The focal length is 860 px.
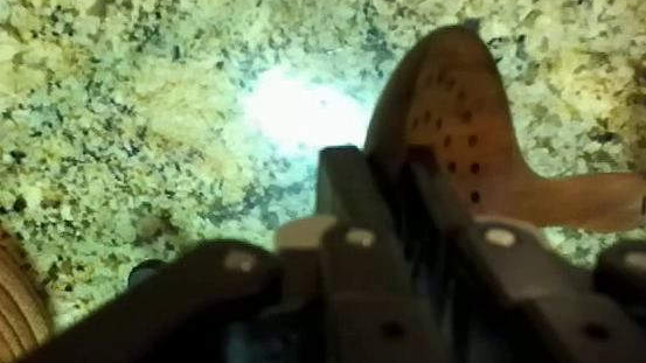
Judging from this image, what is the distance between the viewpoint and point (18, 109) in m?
0.424

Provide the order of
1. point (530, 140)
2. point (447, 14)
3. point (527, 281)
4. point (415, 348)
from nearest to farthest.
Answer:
point (415, 348) → point (527, 281) → point (447, 14) → point (530, 140)

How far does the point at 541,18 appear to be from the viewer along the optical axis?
37.4cm

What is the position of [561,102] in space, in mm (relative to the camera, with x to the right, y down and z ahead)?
(104, -36, 391)

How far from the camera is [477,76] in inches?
7.21

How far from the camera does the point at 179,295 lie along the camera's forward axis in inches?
4.36

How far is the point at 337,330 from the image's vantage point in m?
0.099

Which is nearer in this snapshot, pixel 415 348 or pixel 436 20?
pixel 415 348

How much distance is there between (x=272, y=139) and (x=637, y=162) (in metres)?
0.165

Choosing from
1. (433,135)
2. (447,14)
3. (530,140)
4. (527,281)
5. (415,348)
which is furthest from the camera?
(530,140)

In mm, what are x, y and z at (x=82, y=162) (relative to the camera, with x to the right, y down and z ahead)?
(-125, -10, 435)

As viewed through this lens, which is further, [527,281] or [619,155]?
[619,155]

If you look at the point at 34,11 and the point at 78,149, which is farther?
the point at 78,149

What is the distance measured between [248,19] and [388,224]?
0.891ft

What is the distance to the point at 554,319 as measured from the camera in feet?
0.336

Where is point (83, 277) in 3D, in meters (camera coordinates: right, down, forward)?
(-0.134, 0.054, 0.470)

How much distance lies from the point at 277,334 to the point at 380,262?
0.017 metres

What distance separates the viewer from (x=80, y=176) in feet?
1.439

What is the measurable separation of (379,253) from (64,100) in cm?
33.2

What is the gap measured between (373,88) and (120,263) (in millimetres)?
173

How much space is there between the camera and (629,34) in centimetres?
37.4

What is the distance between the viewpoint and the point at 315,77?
0.398 meters
